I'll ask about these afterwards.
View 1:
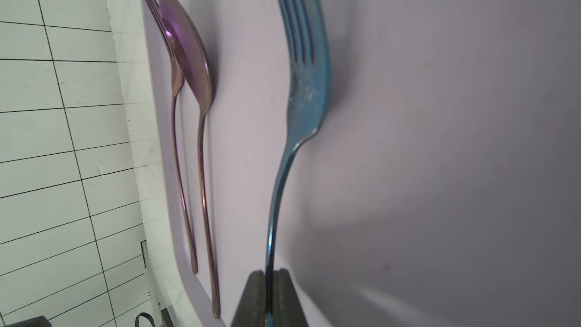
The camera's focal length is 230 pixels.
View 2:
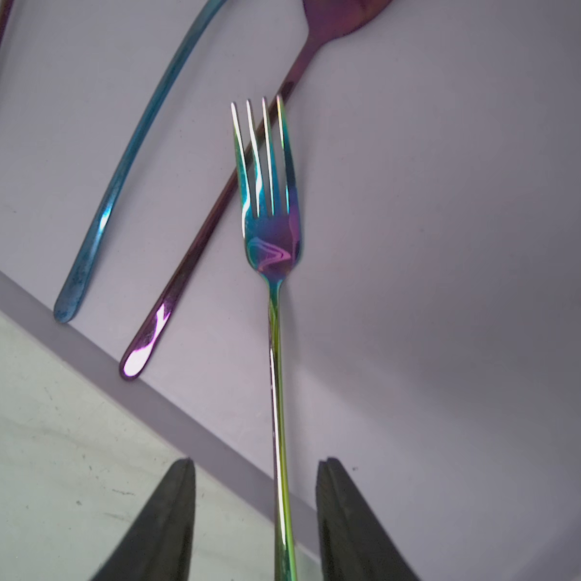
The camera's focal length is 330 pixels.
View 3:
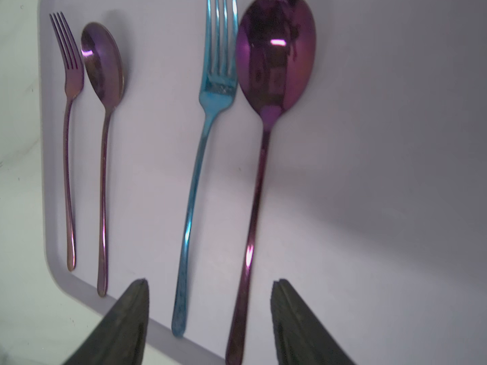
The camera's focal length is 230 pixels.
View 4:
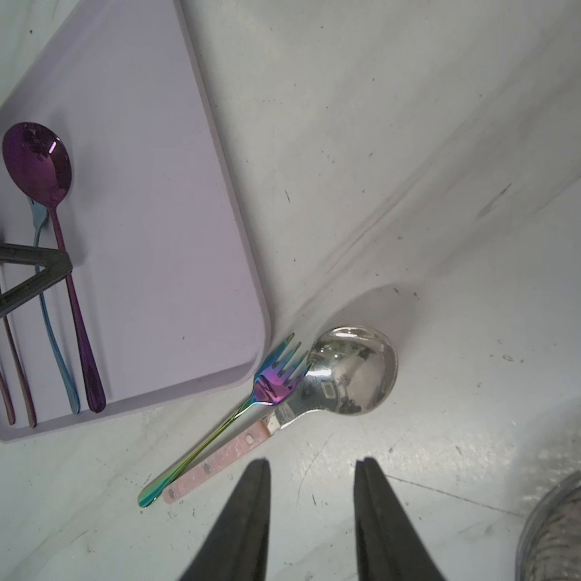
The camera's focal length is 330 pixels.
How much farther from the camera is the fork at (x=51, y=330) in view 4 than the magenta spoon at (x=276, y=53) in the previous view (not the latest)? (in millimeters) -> 186
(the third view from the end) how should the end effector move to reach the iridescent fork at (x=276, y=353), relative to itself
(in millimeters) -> right by 6; up by 5; forward by 50
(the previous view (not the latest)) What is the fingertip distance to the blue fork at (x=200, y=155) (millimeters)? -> 77
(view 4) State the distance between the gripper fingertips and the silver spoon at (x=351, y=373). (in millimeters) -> 58
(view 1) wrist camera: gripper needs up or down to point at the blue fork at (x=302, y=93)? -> up
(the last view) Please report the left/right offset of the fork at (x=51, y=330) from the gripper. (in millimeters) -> left by 241
